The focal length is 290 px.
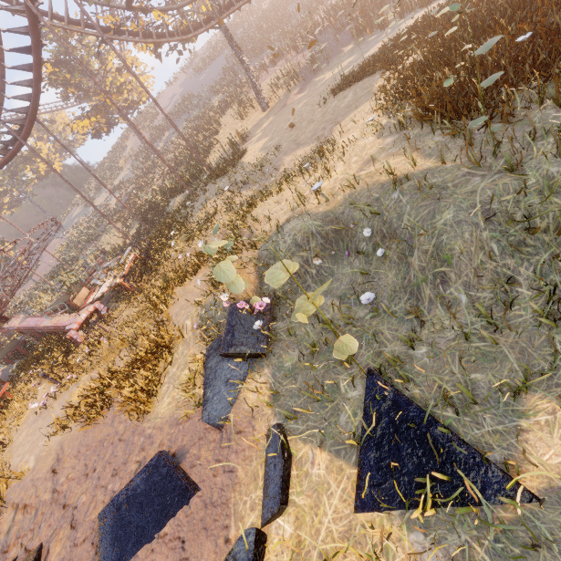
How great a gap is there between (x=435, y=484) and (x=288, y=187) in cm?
695

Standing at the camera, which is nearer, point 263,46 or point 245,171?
point 245,171

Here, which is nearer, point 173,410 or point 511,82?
point 511,82

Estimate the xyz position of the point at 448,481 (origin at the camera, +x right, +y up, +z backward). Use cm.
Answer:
(146, -175, -252)

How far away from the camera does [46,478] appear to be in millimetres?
5990

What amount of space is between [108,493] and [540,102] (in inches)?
342

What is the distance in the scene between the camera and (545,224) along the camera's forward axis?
3.08m

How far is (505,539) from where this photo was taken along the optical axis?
2.13m

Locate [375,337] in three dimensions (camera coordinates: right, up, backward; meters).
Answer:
(1.28, -0.77, -3.91)

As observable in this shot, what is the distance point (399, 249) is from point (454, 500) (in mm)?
2863

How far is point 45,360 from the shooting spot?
11846mm

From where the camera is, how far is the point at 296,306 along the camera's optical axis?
3233mm

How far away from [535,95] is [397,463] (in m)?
5.11

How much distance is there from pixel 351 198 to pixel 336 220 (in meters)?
0.45

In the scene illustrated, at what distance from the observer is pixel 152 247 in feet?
46.6

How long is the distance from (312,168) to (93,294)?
11347 millimetres

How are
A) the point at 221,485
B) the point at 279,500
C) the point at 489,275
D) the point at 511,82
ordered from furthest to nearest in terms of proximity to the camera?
the point at 511,82
the point at 221,485
the point at 489,275
the point at 279,500

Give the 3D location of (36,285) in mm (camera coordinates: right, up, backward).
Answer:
(-32924, -617, -39463)

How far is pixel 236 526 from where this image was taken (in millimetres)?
3329

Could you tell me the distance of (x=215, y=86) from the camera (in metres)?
43.2

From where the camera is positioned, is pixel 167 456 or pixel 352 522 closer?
pixel 352 522

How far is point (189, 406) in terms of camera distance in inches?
211

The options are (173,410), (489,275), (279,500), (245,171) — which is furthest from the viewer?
(245,171)
